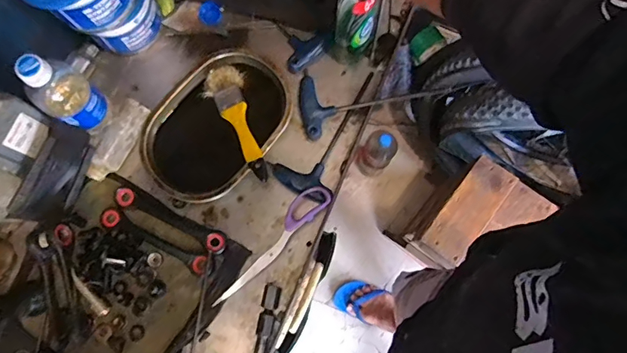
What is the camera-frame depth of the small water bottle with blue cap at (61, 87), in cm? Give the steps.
Edge pixels: (17, 58), (102, 123)
True span across the line of sight ≈ 12.9 cm
Apparent span = sqrt((102 - 17)^2 + (123 - 58)^2) = 107 px
Focal length ≈ 460 px
Depth = focal length * true span / apparent span = 460 * 12.9 / 107 = 55.5 cm
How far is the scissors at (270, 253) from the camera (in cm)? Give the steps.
Edge pixels: (327, 188), (211, 307)
True span across the line of sight ≈ 21.5 cm
Apparent span = sqrt((327 - 211)^2 + (307 - 188)^2) = 166 px
Depth = focal length * true span / apparent span = 460 * 21.5 / 166 = 59.6 cm
